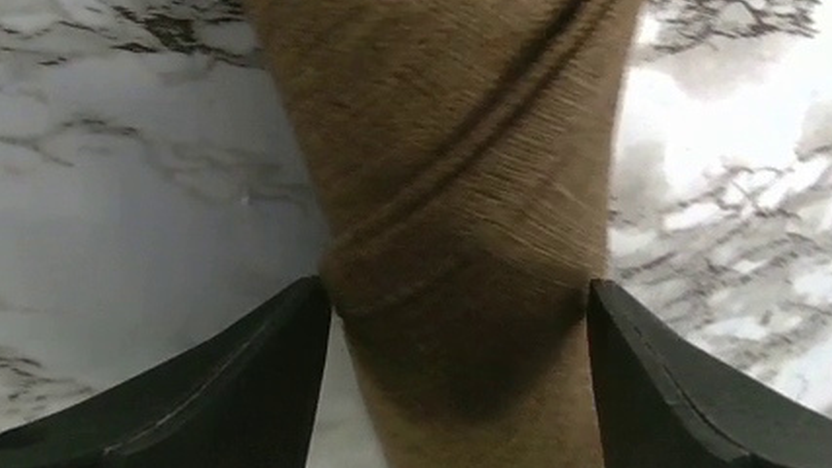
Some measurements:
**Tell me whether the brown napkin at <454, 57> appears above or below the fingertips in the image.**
Above

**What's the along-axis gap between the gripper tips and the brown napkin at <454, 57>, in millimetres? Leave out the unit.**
7

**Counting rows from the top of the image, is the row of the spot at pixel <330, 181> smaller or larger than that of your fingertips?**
Smaller

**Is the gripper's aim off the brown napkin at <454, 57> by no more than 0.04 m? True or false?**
False

